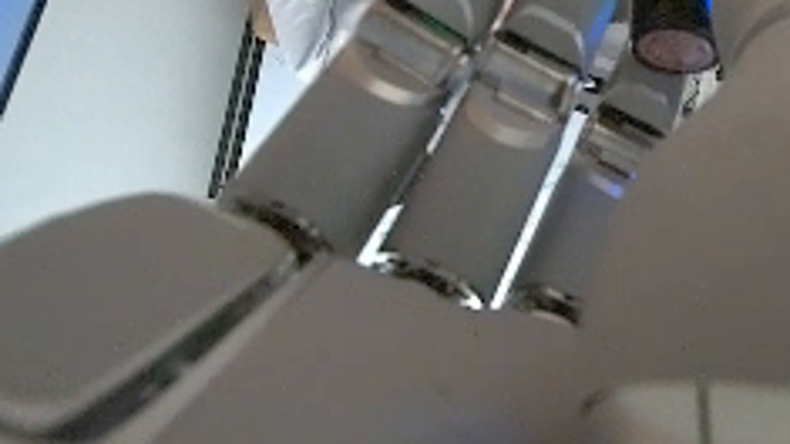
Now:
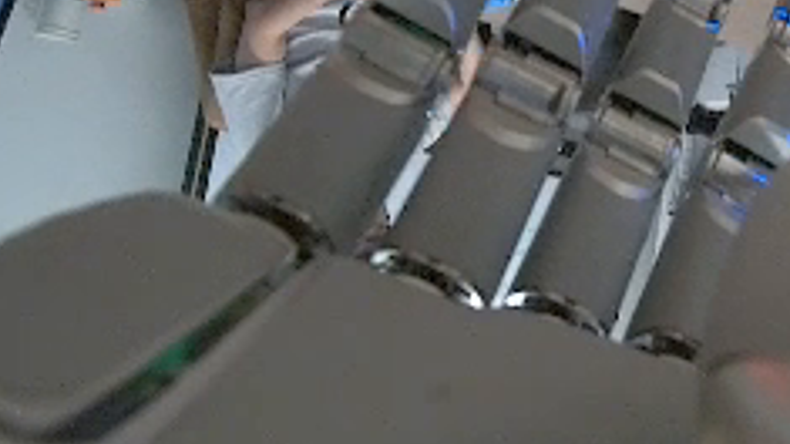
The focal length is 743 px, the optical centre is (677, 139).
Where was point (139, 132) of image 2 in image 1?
[188, 45]
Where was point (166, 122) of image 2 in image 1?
[215, 35]
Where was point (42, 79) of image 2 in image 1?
out of view
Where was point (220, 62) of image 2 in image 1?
out of view
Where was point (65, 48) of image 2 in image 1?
out of view
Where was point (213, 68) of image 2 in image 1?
out of view
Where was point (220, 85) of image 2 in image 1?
out of view
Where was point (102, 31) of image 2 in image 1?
out of view
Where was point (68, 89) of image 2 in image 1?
out of view
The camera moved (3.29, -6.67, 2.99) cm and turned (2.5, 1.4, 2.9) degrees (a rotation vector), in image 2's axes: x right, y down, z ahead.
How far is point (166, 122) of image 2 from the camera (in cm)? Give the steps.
In image 1: (215, 35)
Lens distortion: small, but non-square pixels can throw off triangulation
Estimated depth ≈ 203.6 cm
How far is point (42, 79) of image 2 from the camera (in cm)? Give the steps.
In image 1: out of view, so can't triangulate
Estimated depth ≈ 188.6 cm
